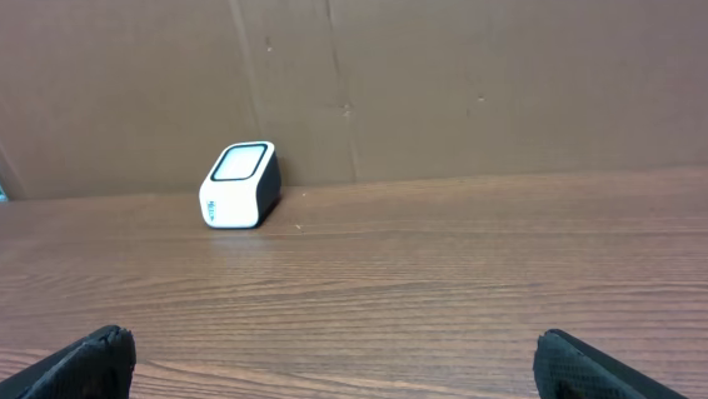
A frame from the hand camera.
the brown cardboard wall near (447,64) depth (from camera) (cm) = 55.3
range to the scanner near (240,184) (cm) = 55.3
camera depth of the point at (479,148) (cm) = 59.4
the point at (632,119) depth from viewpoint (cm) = 53.2
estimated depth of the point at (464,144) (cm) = 59.7
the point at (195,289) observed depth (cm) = 45.3
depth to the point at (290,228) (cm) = 55.1
